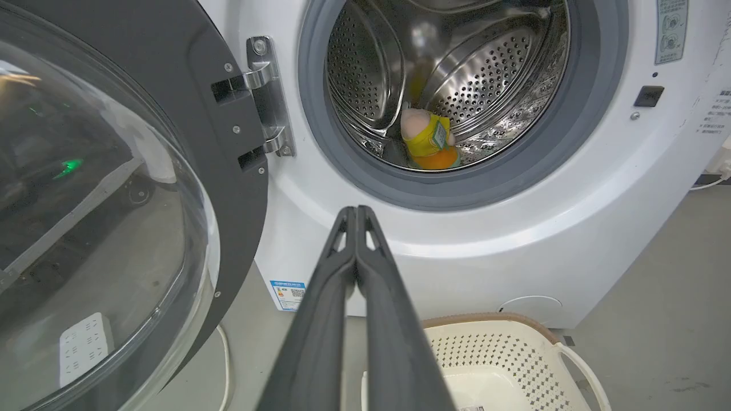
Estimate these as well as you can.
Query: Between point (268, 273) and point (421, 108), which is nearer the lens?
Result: Point (268, 273)
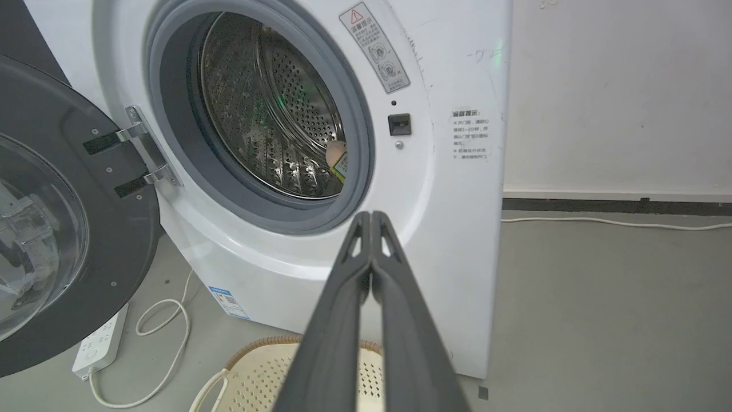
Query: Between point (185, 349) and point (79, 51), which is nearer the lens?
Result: Point (79, 51)
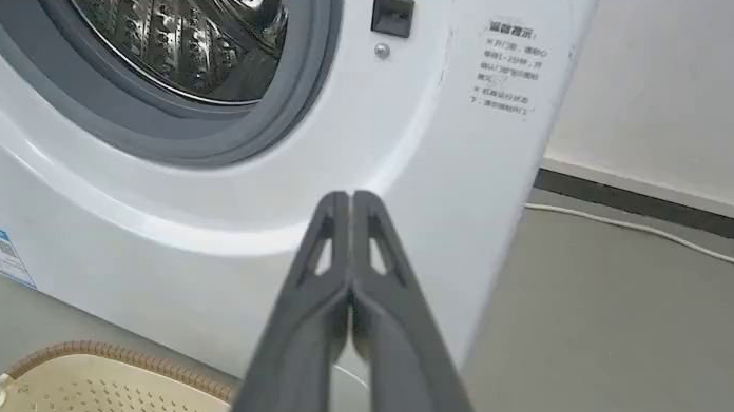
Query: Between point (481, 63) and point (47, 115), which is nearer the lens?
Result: Point (481, 63)
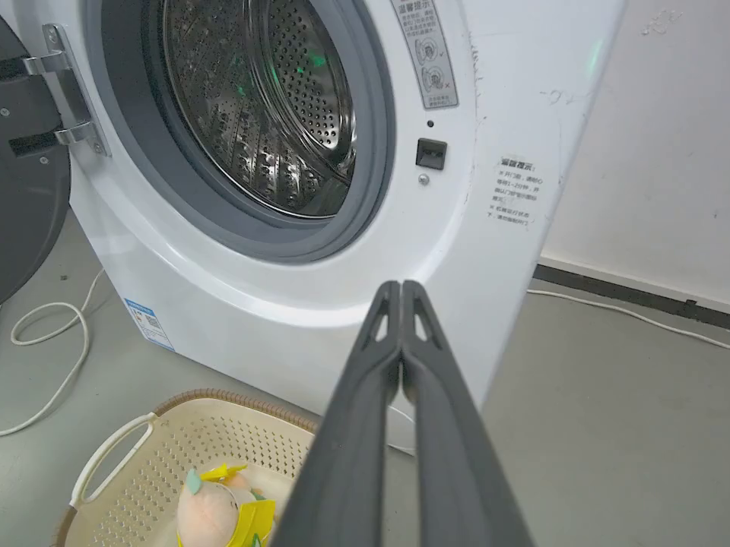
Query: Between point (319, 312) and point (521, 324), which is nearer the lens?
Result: Point (319, 312)
